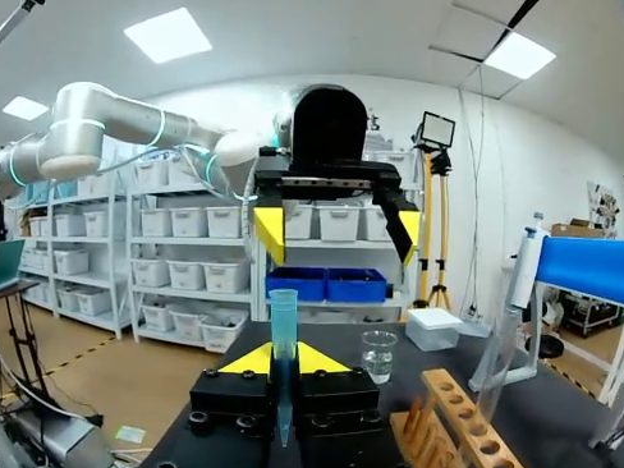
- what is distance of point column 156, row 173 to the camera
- 6.3 feet
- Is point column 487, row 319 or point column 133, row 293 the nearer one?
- point column 133, row 293
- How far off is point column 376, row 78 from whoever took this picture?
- 7.8 feet
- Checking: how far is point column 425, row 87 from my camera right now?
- 7.8 feet
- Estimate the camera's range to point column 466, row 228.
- 7.7 feet
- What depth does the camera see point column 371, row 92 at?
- 7.8 feet
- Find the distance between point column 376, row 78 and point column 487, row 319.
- 8.9 feet
